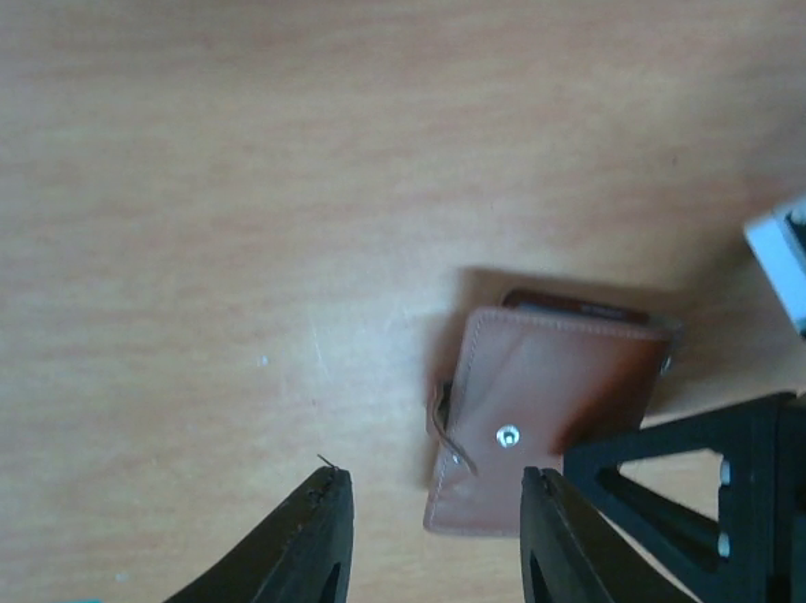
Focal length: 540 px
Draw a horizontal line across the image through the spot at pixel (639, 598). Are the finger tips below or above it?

above

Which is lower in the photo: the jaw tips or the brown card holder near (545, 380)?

the jaw tips

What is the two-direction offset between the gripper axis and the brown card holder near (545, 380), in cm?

right by 3.9 centimeters; down by 3.9 centimeters

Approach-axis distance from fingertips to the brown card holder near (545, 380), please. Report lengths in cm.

9.7 centimeters

